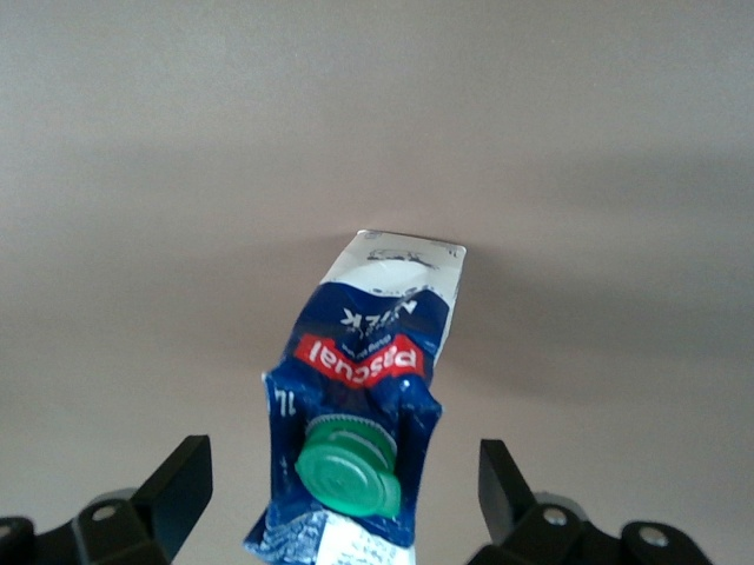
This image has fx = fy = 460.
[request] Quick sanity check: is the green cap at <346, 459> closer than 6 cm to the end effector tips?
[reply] yes
